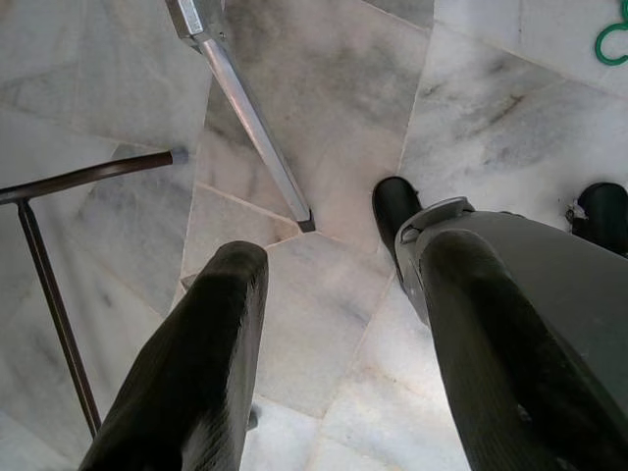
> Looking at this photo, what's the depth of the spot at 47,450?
782 millimetres.
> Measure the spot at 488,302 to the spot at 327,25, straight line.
600 millimetres.
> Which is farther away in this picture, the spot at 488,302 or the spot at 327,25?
The spot at 327,25.
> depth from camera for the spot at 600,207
562 millimetres.
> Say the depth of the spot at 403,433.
665 millimetres.
